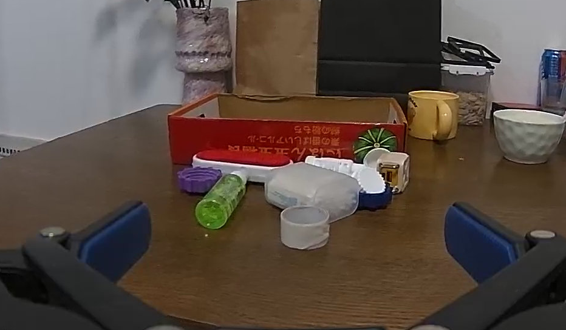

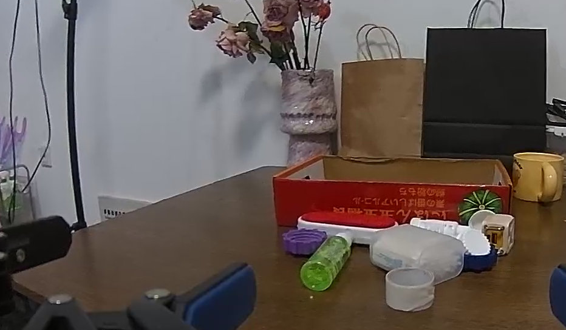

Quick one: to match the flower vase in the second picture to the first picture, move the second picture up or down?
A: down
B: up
B
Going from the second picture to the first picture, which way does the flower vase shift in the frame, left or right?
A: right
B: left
B
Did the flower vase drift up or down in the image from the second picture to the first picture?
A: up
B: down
A
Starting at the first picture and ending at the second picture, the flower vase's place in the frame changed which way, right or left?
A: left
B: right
B
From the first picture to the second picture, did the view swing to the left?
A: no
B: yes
B
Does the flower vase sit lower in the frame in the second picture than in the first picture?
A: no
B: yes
B
